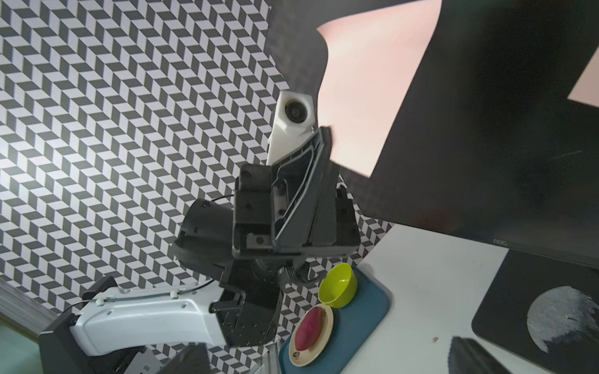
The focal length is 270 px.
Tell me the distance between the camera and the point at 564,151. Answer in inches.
6.4

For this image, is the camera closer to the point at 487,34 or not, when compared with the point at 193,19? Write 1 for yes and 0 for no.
1

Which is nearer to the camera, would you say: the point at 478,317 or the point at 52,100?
point at 478,317

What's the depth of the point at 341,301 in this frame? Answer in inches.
24.1

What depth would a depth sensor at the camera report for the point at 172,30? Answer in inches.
24.4

